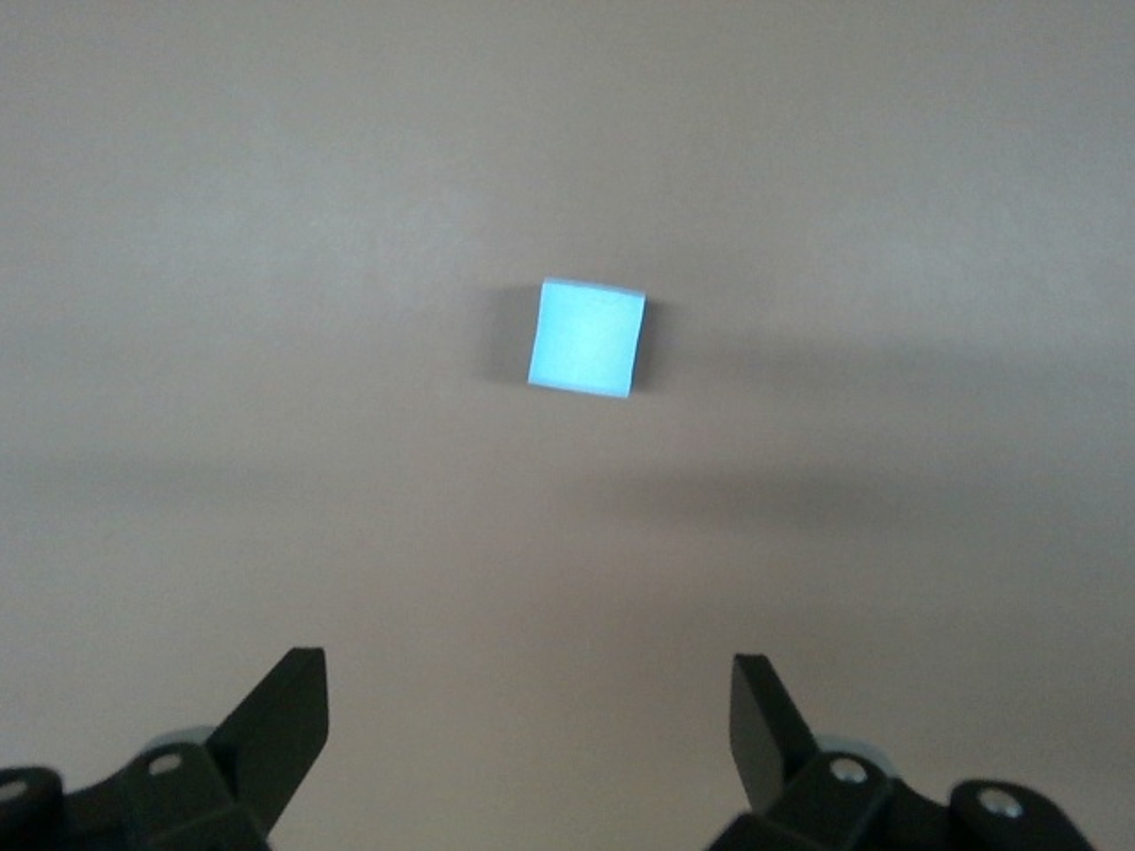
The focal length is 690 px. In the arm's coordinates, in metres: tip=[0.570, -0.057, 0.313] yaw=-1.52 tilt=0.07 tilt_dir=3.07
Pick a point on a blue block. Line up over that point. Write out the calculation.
Blue block: pixel (589, 323)
Spot straight below the gripper: (561, 453)
Offset right in the image ~ 0.019 m
Offset up in the image ~ 0.088 m
Image right, in the arm's axes = (cos(yaw), sin(yaw)) = (cos(-1.52), sin(-1.52)) = (0.051, -0.999)
Image up, in the arm's axes = (-sin(yaw), cos(yaw)) = (0.999, 0.051)
Move = offset right * image right + offset up * image up = 0.019 * (0.051, -0.999) + 0.088 * (0.999, 0.051) = (0.089, -0.014) m
Goal = tip + move = (0.570, -0.057) + (0.089, -0.014) = (0.659, -0.071) m
Distance to move = sqrt(0.089**2 + (-0.014)**2) = 0.090 m
Lined up before the move (within 0.02 m)? 0.090 >= 0.02, so no
